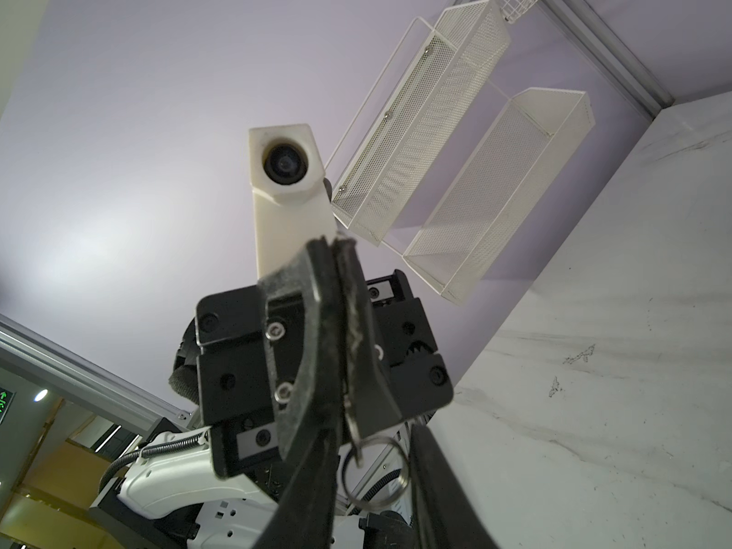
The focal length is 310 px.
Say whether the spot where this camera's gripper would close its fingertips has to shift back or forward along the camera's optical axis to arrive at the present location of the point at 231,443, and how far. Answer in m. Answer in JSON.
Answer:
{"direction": "forward", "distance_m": 0.031}

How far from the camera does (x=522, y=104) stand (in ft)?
1.649

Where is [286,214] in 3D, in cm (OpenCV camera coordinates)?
(-4.0, -2.8, 15.4)

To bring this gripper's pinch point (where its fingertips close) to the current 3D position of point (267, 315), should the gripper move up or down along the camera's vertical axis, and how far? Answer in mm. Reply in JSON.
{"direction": "up", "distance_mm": 33}

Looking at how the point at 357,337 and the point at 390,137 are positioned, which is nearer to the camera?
the point at 357,337

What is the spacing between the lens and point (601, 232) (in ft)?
1.640

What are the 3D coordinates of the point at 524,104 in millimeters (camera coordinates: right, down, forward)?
(263, -263, 500)

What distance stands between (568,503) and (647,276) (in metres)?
0.281

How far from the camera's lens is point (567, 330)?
18.17 inches

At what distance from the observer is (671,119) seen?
1.622ft

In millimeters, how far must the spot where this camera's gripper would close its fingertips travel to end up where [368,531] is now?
371

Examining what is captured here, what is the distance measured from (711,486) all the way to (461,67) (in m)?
0.478

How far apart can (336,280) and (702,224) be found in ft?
1.714

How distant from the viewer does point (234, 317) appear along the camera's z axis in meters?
0.132

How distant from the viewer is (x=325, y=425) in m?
0.092

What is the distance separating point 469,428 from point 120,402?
689 millimetres

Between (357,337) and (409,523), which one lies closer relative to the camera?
(357,337)

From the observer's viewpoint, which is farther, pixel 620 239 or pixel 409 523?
pixel 409 523

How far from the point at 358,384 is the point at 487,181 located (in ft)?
1.788

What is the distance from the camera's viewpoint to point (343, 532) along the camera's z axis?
37.8 centimetres

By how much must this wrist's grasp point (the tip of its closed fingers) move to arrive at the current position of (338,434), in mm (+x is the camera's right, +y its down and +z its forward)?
(-9, -1, 2)

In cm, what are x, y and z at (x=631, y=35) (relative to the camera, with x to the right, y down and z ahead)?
(43.8, -36.8, 49.1)

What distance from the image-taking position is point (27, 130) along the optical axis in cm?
52.2

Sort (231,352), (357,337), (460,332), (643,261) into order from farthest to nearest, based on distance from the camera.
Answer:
(460,332) > (643,261) > (231,352) > (357,337)

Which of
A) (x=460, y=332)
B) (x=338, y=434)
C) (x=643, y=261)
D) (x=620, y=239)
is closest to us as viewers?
(x=338, y=434)

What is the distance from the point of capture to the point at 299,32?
50.0cm

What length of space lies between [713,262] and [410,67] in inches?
18.70
